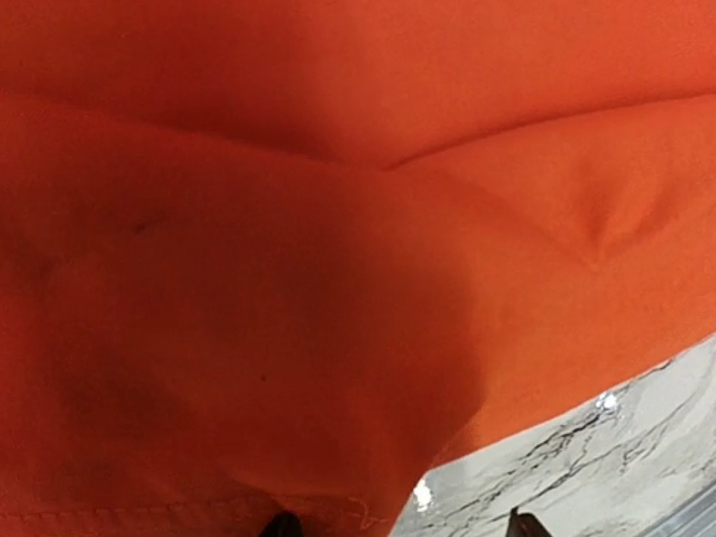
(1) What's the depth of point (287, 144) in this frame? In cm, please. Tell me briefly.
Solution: About 7.1 centimeters from the camera.
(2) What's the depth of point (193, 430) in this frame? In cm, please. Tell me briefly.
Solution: About 8.3 centimeters from the camera.
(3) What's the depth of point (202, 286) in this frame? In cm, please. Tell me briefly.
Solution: About 7.3 centimeters from the camera.
